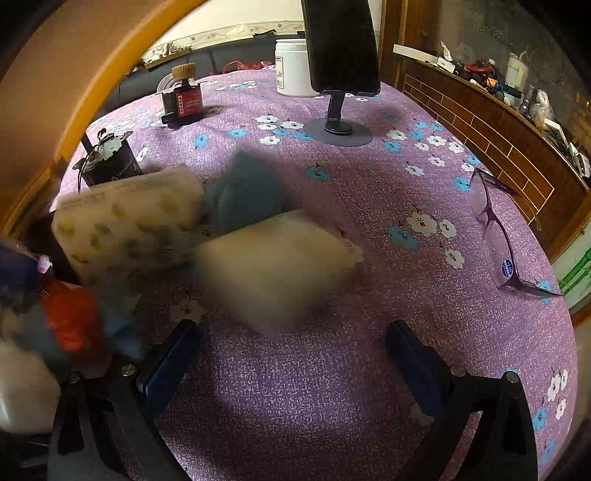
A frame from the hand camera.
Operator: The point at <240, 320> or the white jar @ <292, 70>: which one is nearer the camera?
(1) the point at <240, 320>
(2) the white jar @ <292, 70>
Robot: (1)
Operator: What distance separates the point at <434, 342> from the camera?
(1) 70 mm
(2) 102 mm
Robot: (2)
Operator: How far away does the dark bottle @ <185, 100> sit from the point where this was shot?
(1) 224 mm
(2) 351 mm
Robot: (1)
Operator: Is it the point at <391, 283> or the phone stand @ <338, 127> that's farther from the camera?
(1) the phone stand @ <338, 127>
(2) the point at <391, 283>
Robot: (1)
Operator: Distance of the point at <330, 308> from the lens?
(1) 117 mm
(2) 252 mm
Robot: (1)
